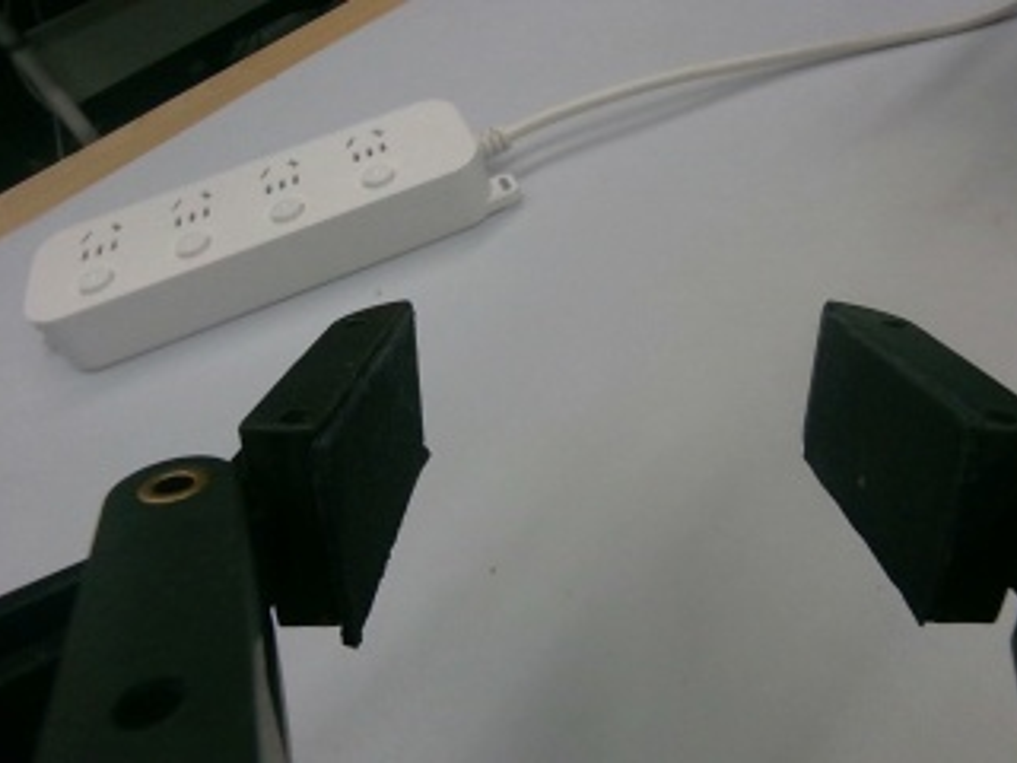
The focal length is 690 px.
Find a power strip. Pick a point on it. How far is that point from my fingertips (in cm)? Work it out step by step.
Where the fingertips would meet: pixel (599, 351), depth: about 10.8 cm
Power strip: pixel (255, 224), depth: about 29.9 cm
Ahead = object depth - fingertip depth = 29.9 - 10.8 = 19.1 cm
Right of the fingertips: about -14.1 cm
Down from the fingertips: about -6.4 cm
Distance = sqrt(ahead^2 + right^2 + down^2) = sqrt(19.1^2 + (-14.1)^2 + (-6.4)^2) = 24.6 cm
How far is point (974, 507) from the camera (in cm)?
7.8
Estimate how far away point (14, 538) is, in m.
0.255
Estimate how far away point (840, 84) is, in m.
0.346
